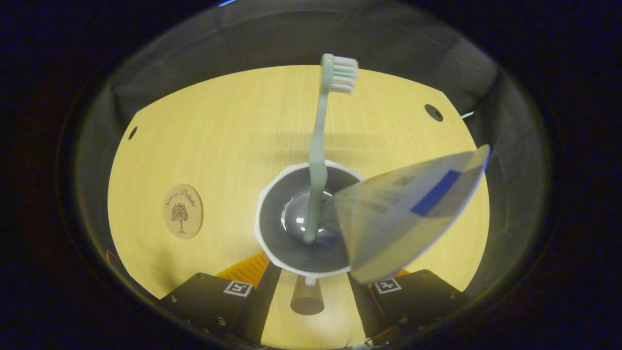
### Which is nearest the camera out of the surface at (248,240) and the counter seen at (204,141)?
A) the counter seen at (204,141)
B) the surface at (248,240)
B) the surface at (248,240)

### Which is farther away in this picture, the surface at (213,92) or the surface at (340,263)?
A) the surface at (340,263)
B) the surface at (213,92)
B) the surface at (213,92)

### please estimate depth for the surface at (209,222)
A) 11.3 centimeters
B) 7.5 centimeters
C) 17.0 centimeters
C) 17.0 centimeters

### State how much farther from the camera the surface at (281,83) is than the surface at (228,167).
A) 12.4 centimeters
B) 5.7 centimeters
B) 5.7 centimeters

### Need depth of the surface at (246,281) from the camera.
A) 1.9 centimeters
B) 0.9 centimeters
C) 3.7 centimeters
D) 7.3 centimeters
D) 7.3 centimeters

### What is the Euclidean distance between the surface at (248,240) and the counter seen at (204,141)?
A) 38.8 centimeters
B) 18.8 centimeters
B) 18.8 centimeters

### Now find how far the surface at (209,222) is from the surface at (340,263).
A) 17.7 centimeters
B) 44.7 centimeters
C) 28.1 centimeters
A) 17.7 centimeters

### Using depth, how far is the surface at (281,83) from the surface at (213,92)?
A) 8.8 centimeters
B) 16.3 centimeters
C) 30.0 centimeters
B) 16.3 centimeters

